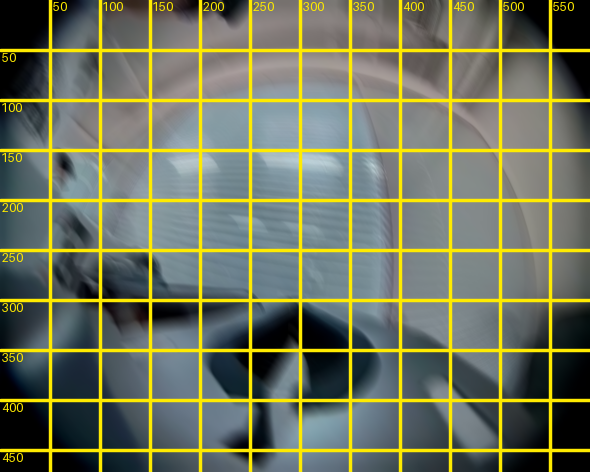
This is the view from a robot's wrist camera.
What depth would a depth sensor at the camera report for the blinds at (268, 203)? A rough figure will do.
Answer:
28 centimetres
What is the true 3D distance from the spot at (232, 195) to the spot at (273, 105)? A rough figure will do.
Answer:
42 centimetres
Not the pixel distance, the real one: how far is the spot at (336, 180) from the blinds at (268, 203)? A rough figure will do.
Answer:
15 centimetres
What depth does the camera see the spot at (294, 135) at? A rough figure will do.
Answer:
34 centimetres
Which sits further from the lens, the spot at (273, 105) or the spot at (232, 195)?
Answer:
the spot at (273, 105)
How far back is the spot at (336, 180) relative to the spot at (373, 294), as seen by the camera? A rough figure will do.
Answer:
7 centimetres
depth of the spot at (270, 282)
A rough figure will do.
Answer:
23 centimetres
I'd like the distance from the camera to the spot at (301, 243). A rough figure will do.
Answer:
25 centimetres
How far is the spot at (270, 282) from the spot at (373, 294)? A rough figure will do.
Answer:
18 centimetres
